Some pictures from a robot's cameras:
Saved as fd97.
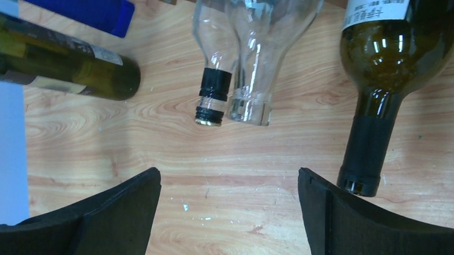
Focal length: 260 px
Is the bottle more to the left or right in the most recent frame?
left
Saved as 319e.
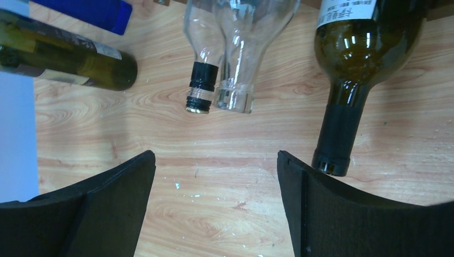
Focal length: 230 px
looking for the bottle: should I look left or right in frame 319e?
left
